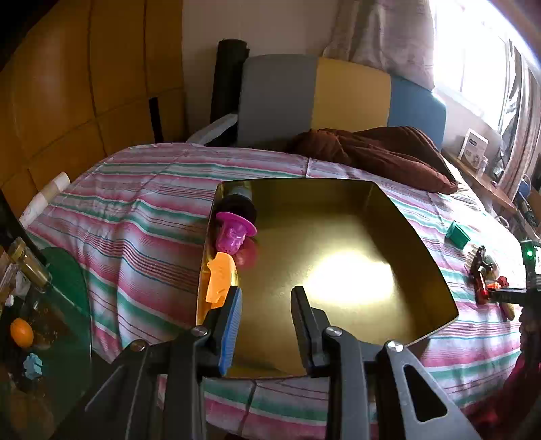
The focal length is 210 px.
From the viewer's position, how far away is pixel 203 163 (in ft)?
1.583

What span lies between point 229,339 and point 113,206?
0.440 m

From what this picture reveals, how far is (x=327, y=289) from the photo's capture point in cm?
24.4

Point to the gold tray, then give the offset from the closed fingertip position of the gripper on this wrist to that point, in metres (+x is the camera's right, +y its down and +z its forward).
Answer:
(436, 271), offset (0.215, 0.009, 0.063)

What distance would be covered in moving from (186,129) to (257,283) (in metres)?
1.433

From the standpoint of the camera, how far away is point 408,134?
1.756 feet

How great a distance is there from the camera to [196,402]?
42 mm

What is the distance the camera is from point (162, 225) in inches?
12.77

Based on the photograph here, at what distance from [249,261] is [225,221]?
61 mm

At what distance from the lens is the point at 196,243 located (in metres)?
0.296

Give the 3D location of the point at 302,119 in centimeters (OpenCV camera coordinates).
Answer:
(17.9, -56.6, 89.1)

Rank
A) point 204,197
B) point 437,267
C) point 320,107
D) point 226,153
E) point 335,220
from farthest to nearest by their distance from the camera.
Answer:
point 320,107 → point 226,153 → point 204,197 → point 335,220 → point 437,267

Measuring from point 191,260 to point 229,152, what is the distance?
1.196 ft

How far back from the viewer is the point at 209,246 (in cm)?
23.5

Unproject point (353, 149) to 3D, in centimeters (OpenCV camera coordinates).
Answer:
(23.7, -23.3, 49.1)

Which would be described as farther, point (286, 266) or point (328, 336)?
point (286, 266)

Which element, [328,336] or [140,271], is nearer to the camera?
[328,336]

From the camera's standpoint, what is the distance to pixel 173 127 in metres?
1.135

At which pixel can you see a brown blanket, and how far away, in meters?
[379,152], 0.466 meters

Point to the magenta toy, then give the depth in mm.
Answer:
[235, 234], 256 mm
